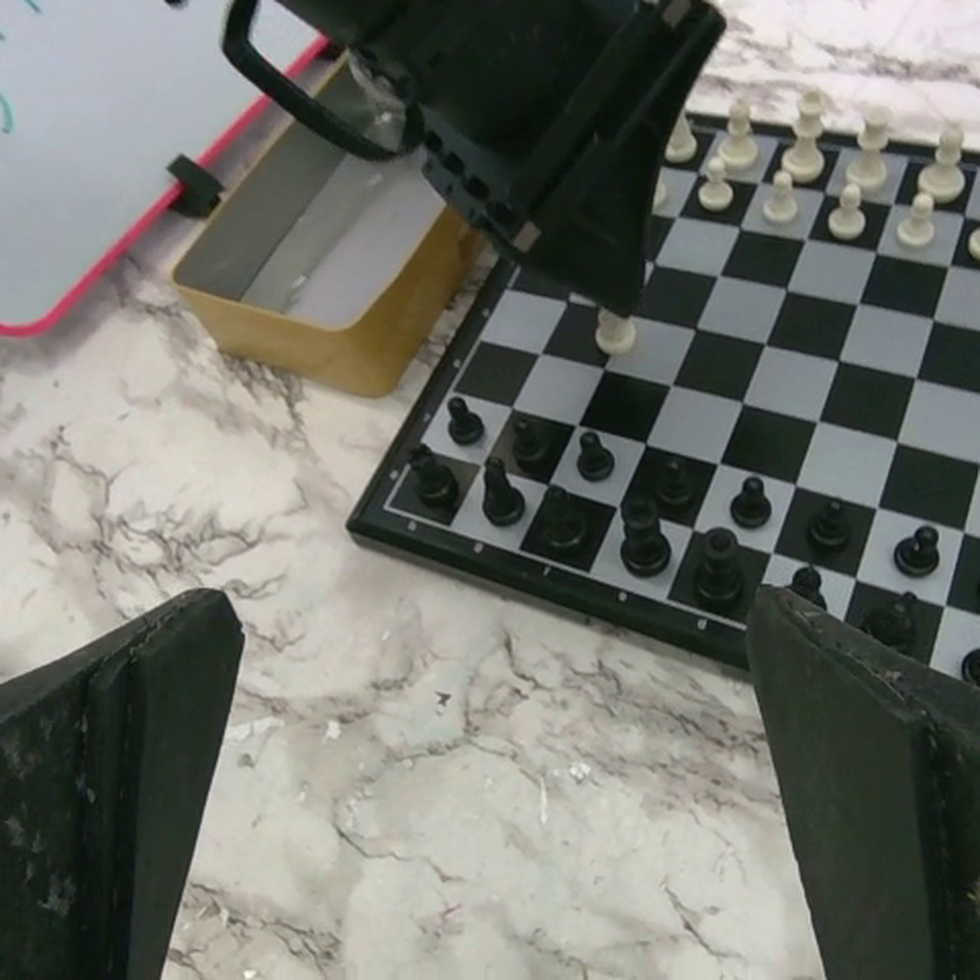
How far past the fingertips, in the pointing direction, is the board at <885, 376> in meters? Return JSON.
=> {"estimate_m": 0.194}
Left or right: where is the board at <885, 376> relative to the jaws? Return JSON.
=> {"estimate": "right"}
